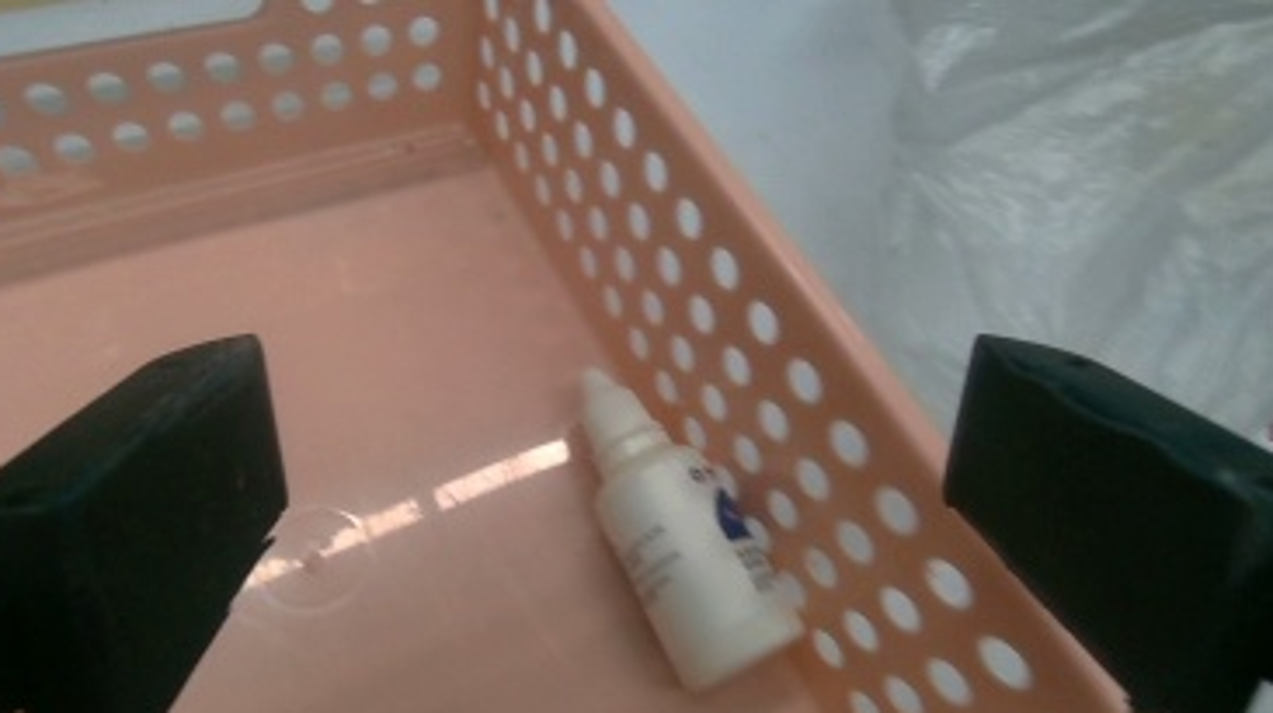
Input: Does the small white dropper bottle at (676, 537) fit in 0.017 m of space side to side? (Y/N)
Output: N.
